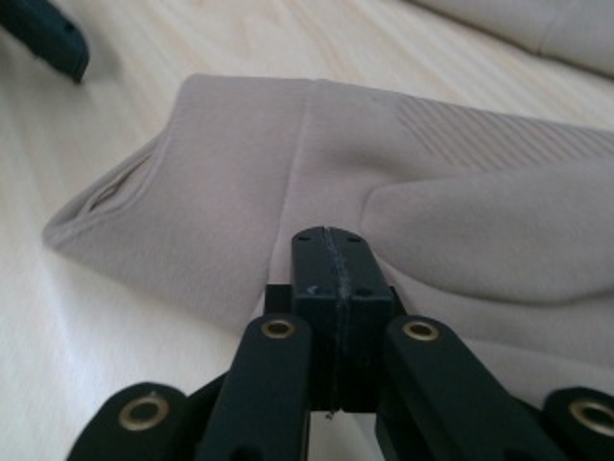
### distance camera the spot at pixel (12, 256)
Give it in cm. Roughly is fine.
about 13 centimeters

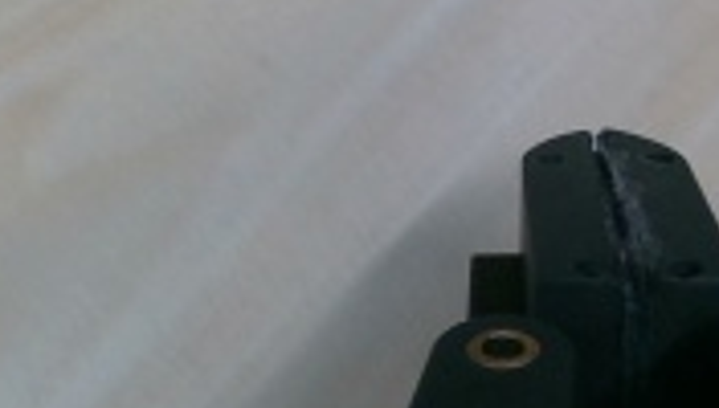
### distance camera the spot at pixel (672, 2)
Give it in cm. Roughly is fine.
about 13 centimeters

